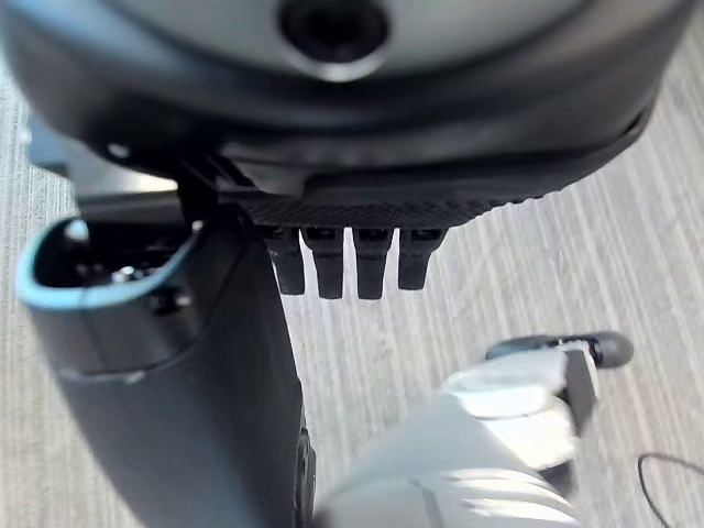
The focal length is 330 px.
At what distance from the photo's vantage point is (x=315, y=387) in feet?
1.96

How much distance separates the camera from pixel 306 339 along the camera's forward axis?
2.008ft

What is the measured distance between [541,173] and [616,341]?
66.2 centimetres

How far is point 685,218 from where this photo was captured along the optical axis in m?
0.59

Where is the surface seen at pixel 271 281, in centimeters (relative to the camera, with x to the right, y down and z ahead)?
(-2.1, 0.2, 8.7)

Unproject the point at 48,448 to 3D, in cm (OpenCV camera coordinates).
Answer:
(-58.0, 33.4, 63.1)

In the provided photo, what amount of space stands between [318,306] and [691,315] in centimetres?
64.5

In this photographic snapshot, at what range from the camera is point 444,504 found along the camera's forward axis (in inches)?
5.49

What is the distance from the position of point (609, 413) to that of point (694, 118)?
0.58 meters

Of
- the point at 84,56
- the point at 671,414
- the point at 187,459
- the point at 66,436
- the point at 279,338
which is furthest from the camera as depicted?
the point at 66,436

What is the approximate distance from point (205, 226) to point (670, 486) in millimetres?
790

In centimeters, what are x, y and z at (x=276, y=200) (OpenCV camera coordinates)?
(-1.7, -1.7, 7.6)

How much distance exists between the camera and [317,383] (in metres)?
0.60

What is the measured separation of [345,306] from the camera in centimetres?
61.5

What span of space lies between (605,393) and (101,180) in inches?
28.04

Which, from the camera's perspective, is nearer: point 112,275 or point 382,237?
point 112,275

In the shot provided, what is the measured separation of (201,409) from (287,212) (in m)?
0.05

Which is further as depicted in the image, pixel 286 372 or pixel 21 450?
pixel 21 450

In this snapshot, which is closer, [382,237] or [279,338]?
[279,338]

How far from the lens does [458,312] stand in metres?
0.59

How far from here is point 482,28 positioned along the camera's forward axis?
0.140 ft

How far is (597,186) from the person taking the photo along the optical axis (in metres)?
0.61

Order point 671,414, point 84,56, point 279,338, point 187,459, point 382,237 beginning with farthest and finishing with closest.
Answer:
point 671,414
point 382,237
point 279,338
point 187,459
point 84,56
